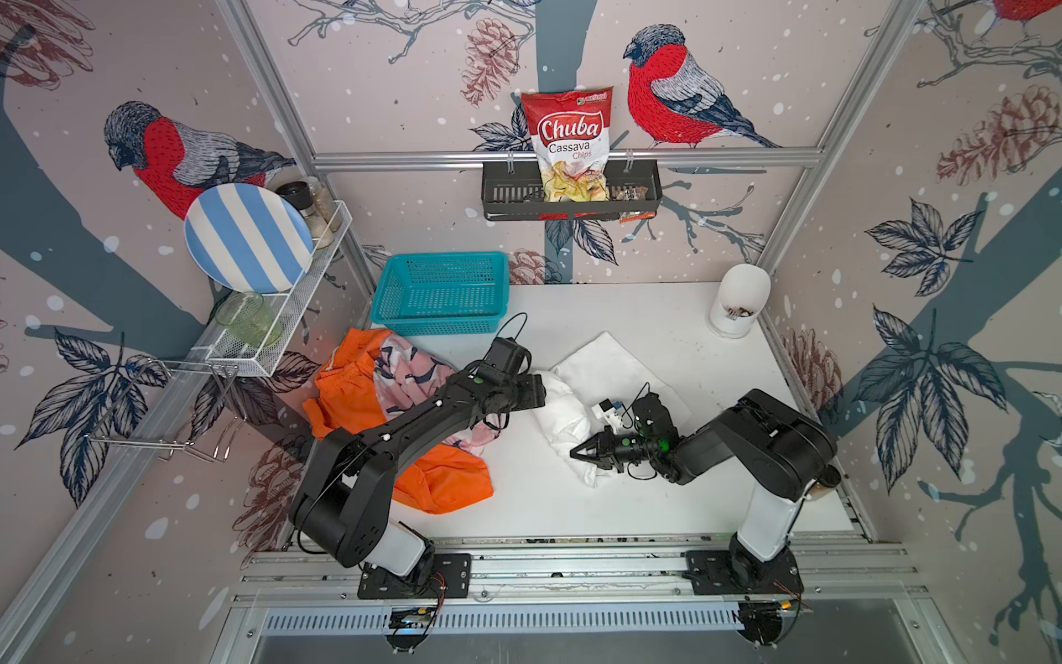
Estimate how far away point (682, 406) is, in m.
0.961
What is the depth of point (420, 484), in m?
0.826
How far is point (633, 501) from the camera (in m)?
0.841
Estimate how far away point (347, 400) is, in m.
0.964
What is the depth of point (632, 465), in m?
0.868
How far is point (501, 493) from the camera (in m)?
0.849
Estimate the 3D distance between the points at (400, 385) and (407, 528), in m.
0.387
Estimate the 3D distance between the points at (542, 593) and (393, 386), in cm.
54.2
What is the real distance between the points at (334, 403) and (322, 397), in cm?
4.3
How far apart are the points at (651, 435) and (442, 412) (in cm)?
41.5
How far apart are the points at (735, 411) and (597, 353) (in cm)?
50.7
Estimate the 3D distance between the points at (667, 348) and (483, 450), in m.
0.551
